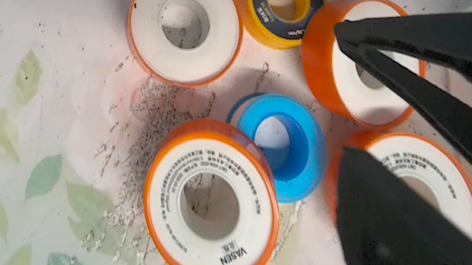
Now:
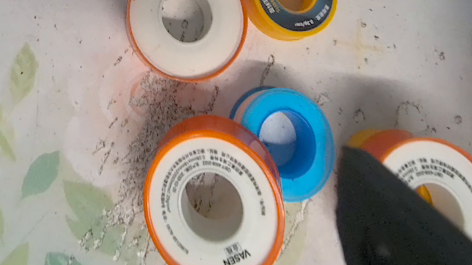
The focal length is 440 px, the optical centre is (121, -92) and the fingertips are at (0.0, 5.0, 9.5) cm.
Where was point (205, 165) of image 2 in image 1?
[203, 166]
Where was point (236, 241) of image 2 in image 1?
[232, 239]
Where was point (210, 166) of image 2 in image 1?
[207, 167]
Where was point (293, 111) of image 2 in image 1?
[286, 116]
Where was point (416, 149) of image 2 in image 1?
[393, 145]
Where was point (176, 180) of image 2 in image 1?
[175, 181]
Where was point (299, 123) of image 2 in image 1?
[292, 127]
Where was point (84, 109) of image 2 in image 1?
[86, 114]
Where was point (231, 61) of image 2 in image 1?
[228, 68]
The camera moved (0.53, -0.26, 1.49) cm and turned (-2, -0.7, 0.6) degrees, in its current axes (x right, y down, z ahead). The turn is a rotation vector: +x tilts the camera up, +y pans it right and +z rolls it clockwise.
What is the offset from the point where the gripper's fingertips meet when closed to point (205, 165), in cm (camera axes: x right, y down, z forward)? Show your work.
Same point in image 1: (203, 166)
Lens distortion: small
Corrected for the turn = (203, 166) rotated by (2, 0.7, -0.6) degrees = (209, 145)
Shift in y = 145 - 165 = -20 px
Pixels from centre = 145 - (-92) = 237 px
Depth = (focal length * move down - pixels from centre * move ahead) / shift = (440 * (-0.26) - 237 * 1.49) / (-20) = (-114.4 - 353.13) / (-20) = -467.53 / (-20) = 23.4 cm
Right of the camera ≈ 4.5 cm
Down from the camera ≈ 12.8 cm
Offset = (right, down, depth) - fingertips = (4.5, 12.8, 23.4) - (0.0, 5.0, 9.5) = (4.5, 7.8, 13.9) cm
Between the fingers? no
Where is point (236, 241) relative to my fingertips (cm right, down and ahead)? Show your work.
Same point in image 1: (232, 239)
Lens distortion: small
Corrected for the turn = (232, 239) rotated by (2, 0.7, -0.6) degrees = (238, 215)
Shift in y = 215 - 241 = -26 px
Pixels from centre = 215 - (-92) = 307 px
Depth = (focal length * move down - pixels from centre * move ahead) / shift = (440 * (-0.26) - 307 * 1.49) / (-26) = (-114.4 - 457.43) / (-26) = -571.83 / (-26) = 22.0 cm
Right of the camera ≈ 5.8 cm
Down from the camera ≈ 15.5 cm
Offset = (right, down, depth) - fingertips = (5.8, 15.5, 22.0) - (0.0, 5.0, 9.5) = (5.8, 10.5, 12.5) cm
Between the fingers? no
